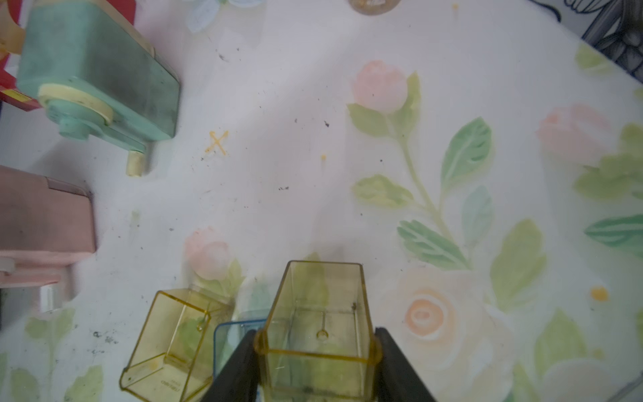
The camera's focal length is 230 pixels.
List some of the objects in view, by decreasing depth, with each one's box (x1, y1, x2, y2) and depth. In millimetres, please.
- blue transparent plastic container: [213, 318, 266, 378], 166 mm
- teal toy grinder: [16, 0, 180, 176], 139 mm

